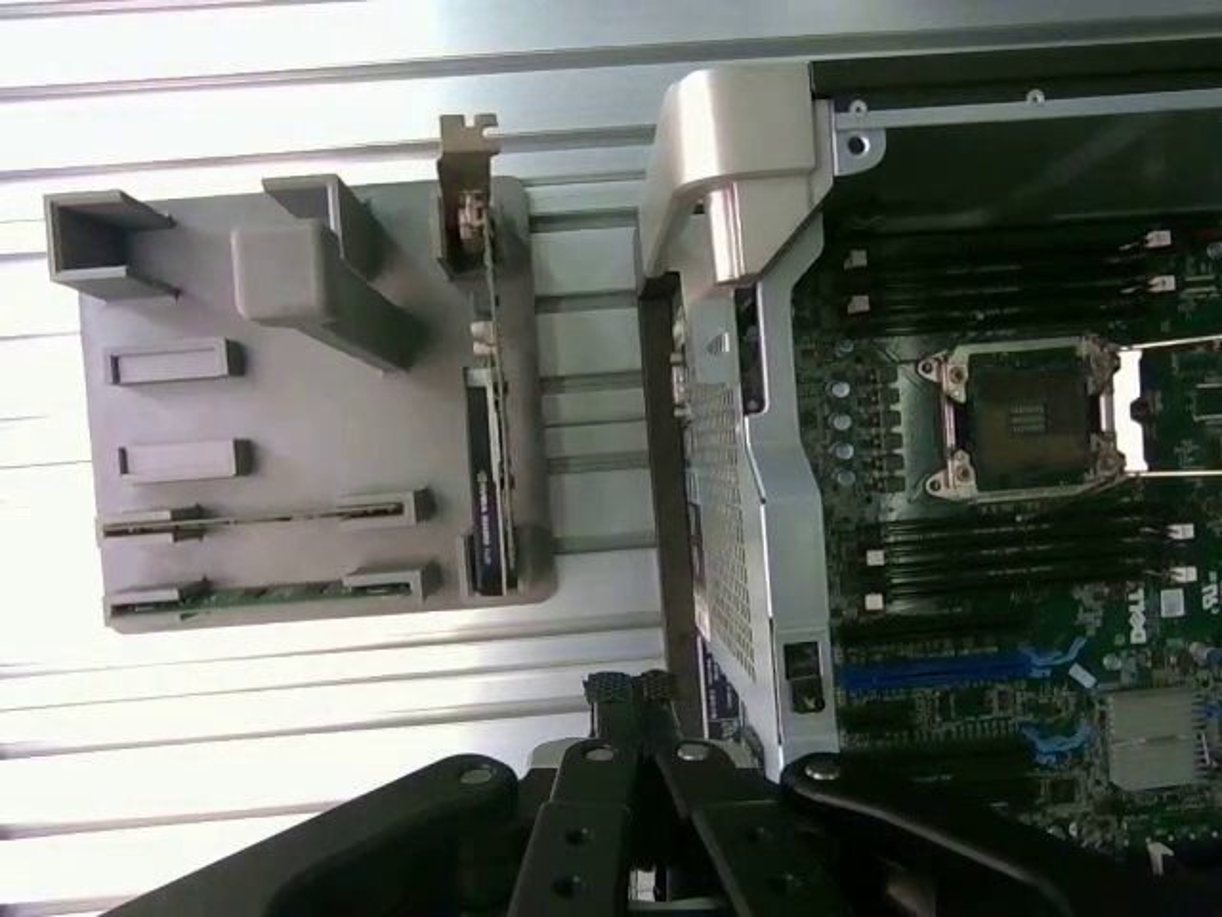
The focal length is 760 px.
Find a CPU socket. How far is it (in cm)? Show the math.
Pixel: (1028, 405)
Opposite edges: (942, 425), (1113, 414)
Apparent span = √((1113 - 942)² + (425 - 414)²) = 171 px
True span ≈ 8.2 cm
Depth = focal length · true span / apparent span = 760 · 8.2 / 171 = 36.4 cm
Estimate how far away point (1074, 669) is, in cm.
36.1
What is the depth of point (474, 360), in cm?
36.0
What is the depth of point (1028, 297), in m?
0.355
